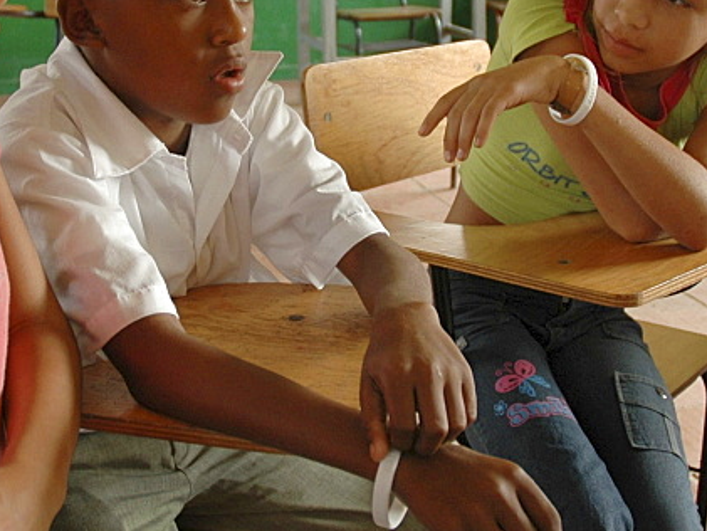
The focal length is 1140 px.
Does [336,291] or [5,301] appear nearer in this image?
[5,301]

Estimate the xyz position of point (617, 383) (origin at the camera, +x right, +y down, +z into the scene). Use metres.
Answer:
(0.32, 0.14, 1.43)

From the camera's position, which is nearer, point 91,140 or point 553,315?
point 91,140

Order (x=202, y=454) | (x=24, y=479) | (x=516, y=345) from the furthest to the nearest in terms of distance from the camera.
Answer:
1. (x=516, y=345)
2. (x=202, y=454)
3. (x=24, y=479)

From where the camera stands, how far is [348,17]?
6.01m

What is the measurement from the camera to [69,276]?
1134 mm

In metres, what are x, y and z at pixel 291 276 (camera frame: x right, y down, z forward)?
(-0.08, 0.01, 1.37)

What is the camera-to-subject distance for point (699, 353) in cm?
171

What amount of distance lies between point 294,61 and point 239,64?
5.66 m

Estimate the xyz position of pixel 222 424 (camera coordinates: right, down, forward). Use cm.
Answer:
(-12, 14, 103)

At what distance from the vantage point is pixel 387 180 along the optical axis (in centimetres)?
190

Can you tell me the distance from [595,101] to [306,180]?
1.18ft

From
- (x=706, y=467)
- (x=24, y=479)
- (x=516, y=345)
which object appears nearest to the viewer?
(x=24, y=479)

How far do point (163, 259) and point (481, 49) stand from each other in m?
0.94

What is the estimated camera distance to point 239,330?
1.19 metres

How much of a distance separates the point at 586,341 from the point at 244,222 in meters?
0.47

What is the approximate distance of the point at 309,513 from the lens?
1237 millimetres

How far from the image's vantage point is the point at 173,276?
133 cm

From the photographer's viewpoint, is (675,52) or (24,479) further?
(675,52)

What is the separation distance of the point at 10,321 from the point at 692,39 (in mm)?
938

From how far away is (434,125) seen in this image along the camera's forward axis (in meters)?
1.34

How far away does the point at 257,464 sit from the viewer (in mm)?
1265

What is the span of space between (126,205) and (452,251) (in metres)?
0.38
